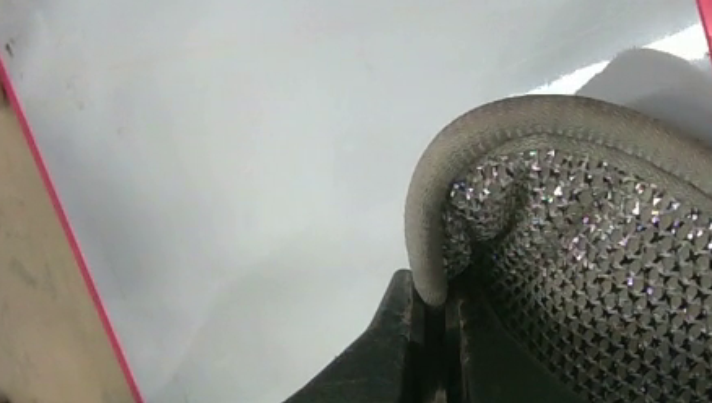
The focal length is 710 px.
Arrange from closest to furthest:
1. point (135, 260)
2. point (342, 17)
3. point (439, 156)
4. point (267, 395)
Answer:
point (439, 156) → point (342, 17) → point (267, 395) → point (135, 260)

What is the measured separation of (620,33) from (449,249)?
1.85 inches

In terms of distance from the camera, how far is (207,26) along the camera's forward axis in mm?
200

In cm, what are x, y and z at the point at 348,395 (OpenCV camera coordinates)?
(-0.1, 2.2, 8.2)

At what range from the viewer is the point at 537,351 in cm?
12.6

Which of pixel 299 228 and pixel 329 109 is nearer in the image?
pixel 329 109

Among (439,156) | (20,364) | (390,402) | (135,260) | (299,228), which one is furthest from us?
(20,364)

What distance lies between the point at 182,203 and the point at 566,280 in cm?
15.8

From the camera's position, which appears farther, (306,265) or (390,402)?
(306,265)

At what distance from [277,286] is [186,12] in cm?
8.3

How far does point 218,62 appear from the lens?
0.662 feet

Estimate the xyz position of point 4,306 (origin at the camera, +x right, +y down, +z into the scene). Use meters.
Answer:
(-0.222, 0.067, 0.477)

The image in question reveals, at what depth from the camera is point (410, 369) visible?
0.305 ft

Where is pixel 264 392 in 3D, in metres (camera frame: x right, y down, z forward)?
(-0.031, 0.066, 0.247)

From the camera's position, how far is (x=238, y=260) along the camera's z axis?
230 millimetres

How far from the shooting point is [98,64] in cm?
25.7

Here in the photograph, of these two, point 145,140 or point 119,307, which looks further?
point 119,307

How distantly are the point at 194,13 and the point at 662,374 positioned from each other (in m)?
0.154

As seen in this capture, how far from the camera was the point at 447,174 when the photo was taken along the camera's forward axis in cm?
11.9

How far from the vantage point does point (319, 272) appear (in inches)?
7.79

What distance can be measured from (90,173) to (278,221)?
123mm

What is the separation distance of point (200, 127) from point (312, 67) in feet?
0.198

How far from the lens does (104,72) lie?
0.841 feet
